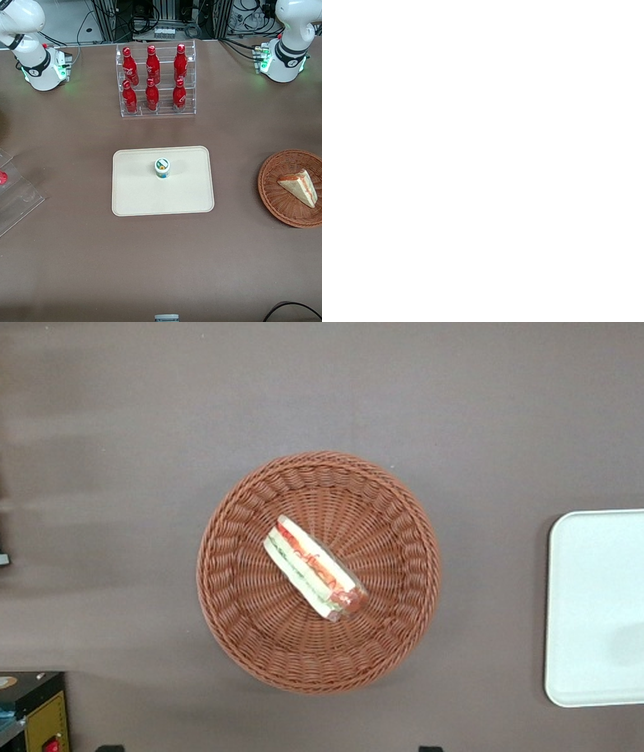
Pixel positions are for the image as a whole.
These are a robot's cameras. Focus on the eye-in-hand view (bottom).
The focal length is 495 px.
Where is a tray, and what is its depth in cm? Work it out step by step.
Pixel: (615, 589)
Edges: (629, 509), (629, 704)
Span in the image = 704 − 509 = 195 px
Real span ≈ 26.2 cm
Depth = focal length × real span ÷ span in the image = 495 × 26.2 ÷ 195 = 66.5 cm
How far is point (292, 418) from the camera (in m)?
0.603
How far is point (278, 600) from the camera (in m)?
0.623
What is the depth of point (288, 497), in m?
0.598
